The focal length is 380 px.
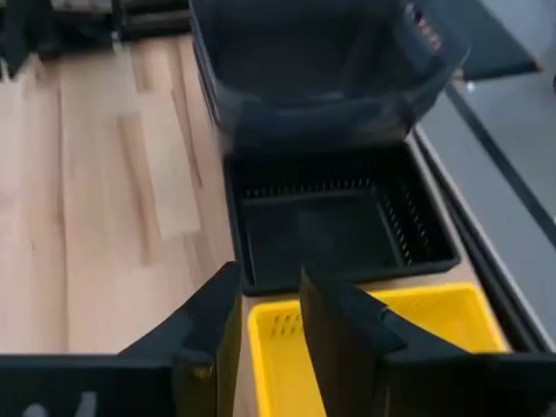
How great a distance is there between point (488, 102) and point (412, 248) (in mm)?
1597

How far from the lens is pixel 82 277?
1.099 ft

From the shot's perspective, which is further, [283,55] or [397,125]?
[283,55]

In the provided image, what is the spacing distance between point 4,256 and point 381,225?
360 mm

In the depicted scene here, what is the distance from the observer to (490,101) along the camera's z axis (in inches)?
65.01

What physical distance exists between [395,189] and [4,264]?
36.9 centimetres

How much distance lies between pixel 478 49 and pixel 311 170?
1857mm

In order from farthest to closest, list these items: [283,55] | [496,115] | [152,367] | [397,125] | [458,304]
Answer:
[496,115] → [283,55] → [397,125] → [458,304] → [152,367]

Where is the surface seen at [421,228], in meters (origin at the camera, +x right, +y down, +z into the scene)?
(0.112, 0.016, 0.309)

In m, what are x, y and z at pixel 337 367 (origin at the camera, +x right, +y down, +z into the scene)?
(0.012, 0.033, 0.078)

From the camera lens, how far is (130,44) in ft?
1.602

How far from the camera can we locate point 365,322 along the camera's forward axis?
0.072m

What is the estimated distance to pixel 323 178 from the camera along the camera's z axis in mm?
348

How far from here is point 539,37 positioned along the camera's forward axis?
1.907 m

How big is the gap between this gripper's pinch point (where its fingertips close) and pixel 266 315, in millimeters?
138

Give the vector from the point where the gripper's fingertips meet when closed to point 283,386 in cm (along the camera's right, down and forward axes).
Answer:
(0.4, 11.5, 17.3)

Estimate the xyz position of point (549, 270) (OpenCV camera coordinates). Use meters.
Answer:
(0.869, 0.200, 1.295)

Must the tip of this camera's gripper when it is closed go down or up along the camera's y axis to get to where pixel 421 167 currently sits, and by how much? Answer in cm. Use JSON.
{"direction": "up", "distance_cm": 5.2}

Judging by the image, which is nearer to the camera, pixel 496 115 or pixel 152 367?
pixel 152 367

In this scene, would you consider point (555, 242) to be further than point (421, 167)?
Yes

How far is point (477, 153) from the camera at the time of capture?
1.502 m

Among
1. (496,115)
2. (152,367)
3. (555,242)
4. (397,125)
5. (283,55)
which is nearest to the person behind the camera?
(152,367)

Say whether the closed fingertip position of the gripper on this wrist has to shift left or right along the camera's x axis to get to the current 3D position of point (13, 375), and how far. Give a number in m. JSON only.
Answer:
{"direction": "left", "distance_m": 0.024}

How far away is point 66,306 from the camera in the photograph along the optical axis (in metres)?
0.321

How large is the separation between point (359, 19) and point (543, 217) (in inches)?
53.04

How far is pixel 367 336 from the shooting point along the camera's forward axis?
0.066 meters

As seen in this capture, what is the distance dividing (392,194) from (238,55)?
0.190m
